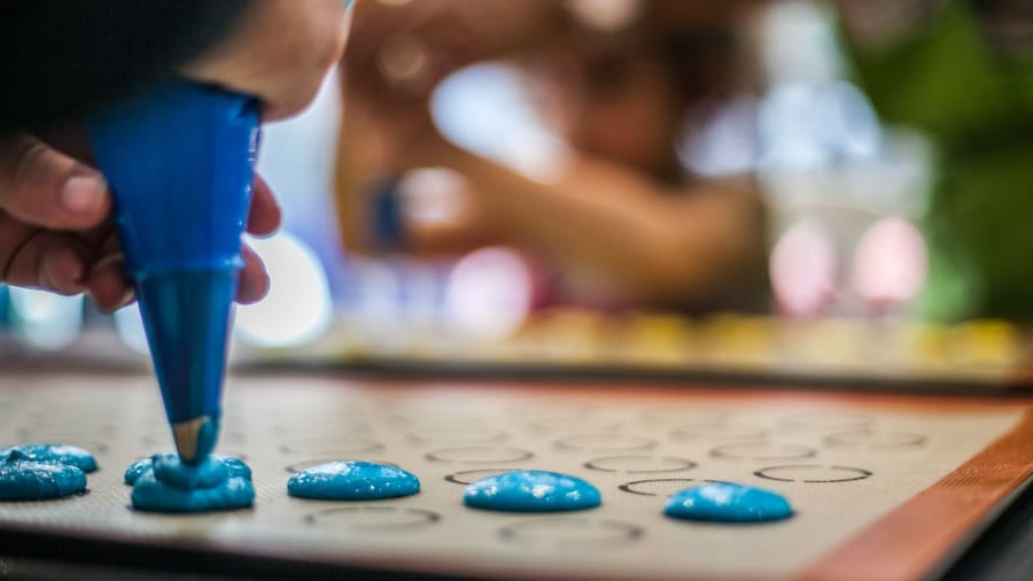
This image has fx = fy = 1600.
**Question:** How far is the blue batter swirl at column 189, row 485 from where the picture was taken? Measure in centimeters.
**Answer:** Around 44.8 cm.

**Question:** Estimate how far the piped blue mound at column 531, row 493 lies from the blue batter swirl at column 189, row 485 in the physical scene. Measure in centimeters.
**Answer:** About 9.6 cm.

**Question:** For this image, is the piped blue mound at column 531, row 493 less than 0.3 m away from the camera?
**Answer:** No.

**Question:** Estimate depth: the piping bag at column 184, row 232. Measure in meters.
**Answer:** Its depth is about 0.443 m.

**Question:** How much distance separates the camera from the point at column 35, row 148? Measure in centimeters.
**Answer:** About 44.1 cm from the camera.

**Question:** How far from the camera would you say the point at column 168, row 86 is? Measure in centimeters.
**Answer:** Estimated at 42.8 cm.

